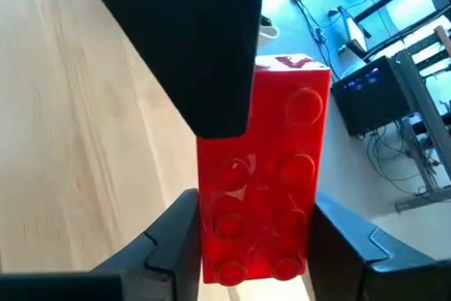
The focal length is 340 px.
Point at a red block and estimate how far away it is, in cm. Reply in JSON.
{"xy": [258, 167], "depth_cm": 8.6}
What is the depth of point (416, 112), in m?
2.608
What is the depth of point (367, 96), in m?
2.812
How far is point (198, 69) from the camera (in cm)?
6.7
